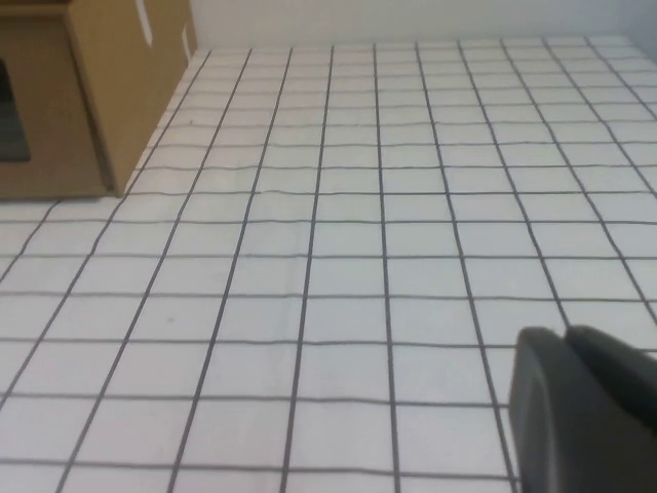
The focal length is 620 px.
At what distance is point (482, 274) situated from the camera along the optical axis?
0.373 metres

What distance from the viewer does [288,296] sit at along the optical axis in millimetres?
363

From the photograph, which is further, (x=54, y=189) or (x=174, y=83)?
(x=174, y=83)

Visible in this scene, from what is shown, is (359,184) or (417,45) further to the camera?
(417,45)

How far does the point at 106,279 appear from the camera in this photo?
0.383 m

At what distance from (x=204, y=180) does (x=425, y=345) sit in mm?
236

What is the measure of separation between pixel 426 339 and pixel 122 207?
0.247m

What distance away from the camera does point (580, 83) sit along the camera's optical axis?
1.977 ft

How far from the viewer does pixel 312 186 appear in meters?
0.467

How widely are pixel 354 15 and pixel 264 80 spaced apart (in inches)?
5.80

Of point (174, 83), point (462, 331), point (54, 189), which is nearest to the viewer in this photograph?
point (462, 331)

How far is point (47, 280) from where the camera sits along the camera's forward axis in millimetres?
385

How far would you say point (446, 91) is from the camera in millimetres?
604

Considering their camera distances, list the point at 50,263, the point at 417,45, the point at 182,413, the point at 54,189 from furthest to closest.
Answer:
the point at 417,45
the point at 54,189
the point at 50,263
the point at 182,413

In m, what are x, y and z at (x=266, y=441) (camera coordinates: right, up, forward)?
(-0.024, -0.085, 0.281)

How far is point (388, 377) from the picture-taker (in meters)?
0.309

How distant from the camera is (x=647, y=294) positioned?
1.156 ft

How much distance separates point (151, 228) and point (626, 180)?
34.1cm

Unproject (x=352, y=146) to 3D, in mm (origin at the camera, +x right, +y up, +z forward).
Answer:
(27, 90, 519)

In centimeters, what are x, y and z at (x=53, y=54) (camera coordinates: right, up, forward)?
(-16.8, 12.6, 39.6)

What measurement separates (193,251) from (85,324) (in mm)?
83

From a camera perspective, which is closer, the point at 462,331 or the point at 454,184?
the point at 462,331

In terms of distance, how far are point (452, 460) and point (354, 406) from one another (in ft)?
0.167
